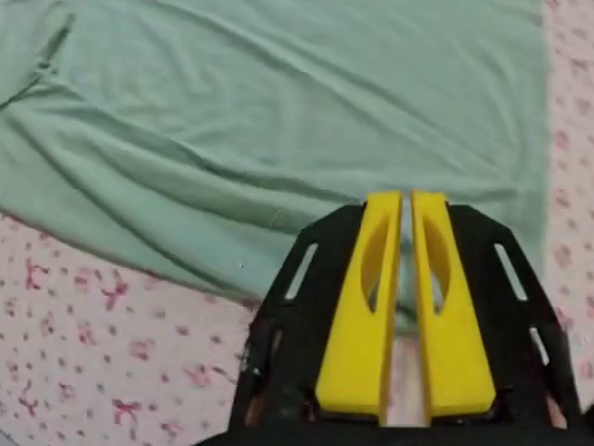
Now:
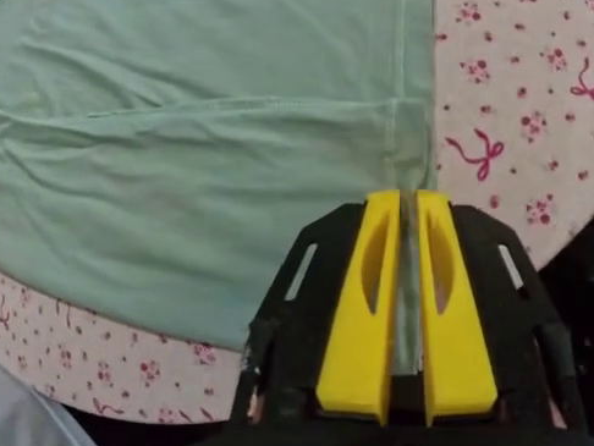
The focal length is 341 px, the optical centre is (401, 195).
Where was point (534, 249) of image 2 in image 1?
[582, 397]
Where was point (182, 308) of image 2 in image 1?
hidden
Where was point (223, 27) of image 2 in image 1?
[342, 171]
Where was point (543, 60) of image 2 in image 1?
out of view
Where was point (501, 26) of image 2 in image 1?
[582, 214]
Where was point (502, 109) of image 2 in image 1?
[576, 290]
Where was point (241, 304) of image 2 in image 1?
hidden
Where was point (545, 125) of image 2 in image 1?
out of view
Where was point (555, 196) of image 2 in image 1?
out of view
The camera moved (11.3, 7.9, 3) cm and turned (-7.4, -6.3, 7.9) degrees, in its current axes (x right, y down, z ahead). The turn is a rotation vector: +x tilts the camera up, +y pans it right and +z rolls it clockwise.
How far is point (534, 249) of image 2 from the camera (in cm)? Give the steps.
Same point in image 1: (582, 397)
Lens distortion: too large to triangulate
Depth ≈ 20.0 cm
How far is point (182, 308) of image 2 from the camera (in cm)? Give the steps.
Same point in image 1: hidden, so can't triangulate
Depth ≈ 18.9 cm
